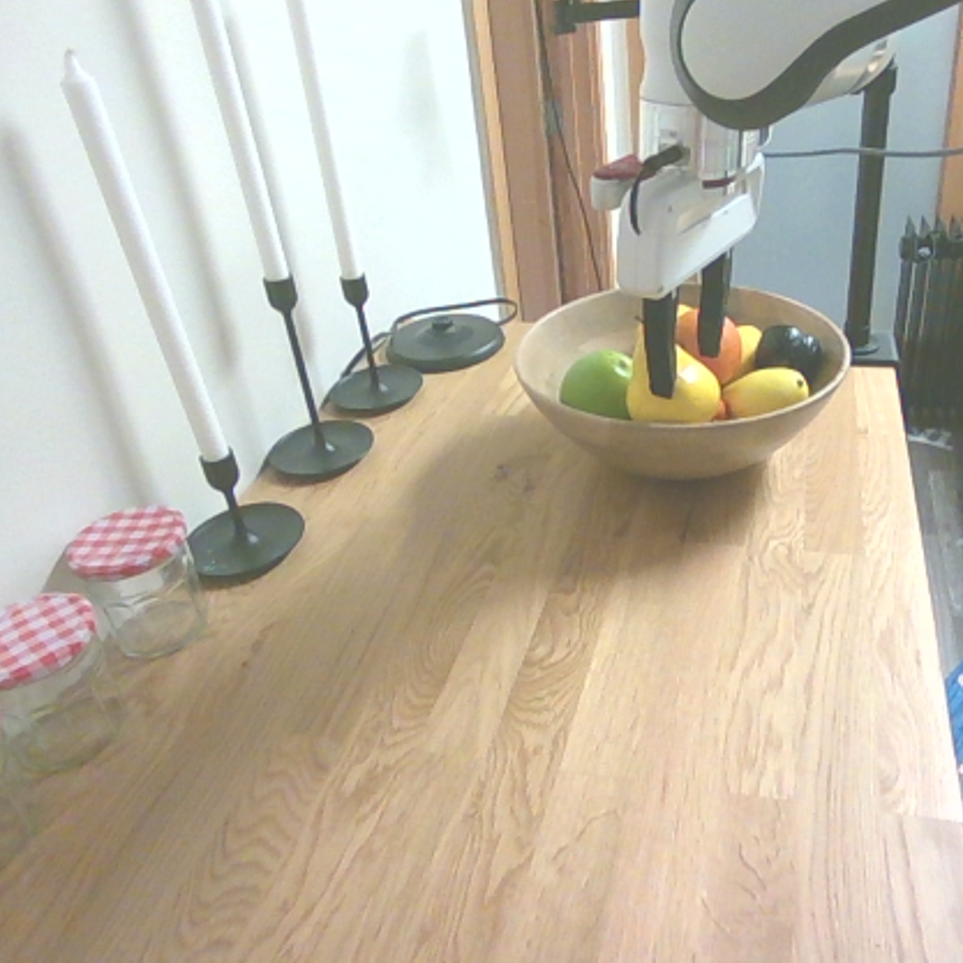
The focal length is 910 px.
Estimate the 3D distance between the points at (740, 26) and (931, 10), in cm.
9.7
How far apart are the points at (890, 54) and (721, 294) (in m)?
0.239
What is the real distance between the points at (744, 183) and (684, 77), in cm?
22.7
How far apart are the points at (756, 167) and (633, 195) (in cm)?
18.1
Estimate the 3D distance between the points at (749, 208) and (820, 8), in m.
0.287
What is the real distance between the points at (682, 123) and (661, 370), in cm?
18.9
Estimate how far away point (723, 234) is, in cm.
72.3
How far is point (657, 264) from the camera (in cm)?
62.8
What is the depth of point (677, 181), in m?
0.634
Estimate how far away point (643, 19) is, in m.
0.629
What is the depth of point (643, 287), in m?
0.639
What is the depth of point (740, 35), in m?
0.496
